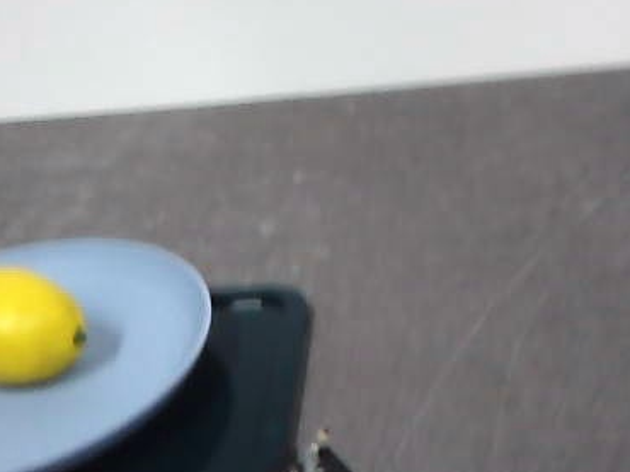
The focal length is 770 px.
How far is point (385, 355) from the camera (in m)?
0.389
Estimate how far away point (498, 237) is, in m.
0.475
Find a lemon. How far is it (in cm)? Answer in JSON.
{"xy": [7, 324], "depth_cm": 35.0}
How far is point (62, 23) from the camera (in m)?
0.725
